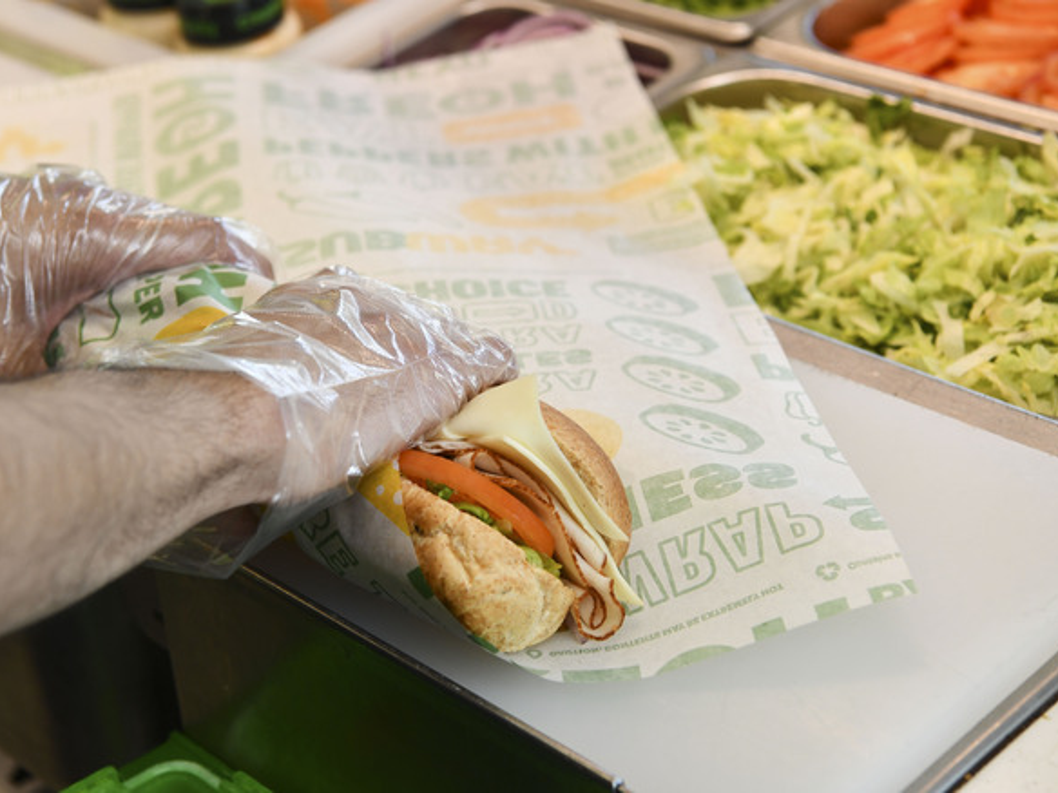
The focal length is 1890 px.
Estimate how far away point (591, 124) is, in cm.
92.6
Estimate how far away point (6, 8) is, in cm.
110.5
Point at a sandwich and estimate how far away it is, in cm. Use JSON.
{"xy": [519, 522], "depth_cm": 63.8}
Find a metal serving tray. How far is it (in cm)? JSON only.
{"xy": [841, 355], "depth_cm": 77.0}
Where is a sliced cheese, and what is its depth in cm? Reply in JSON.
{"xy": [537, 455], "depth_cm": 64.4}
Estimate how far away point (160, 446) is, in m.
0.576
